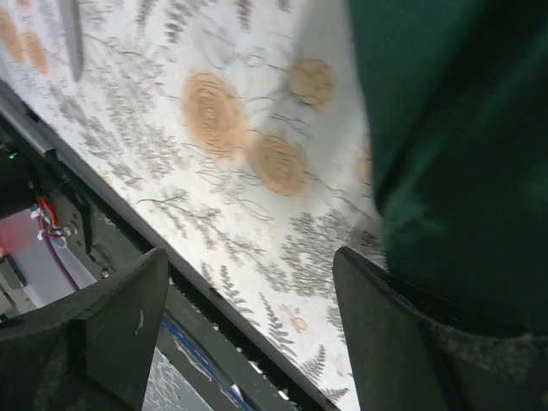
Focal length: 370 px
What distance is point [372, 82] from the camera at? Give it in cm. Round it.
Somewhere near 12 centimeters.
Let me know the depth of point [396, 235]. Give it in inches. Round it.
Around 5 inches.
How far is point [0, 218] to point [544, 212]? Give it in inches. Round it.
I'd say 16 inches.
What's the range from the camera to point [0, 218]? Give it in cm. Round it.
Close to 33 centimeters.
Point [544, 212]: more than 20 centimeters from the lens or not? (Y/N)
N
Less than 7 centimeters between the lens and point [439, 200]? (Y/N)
N
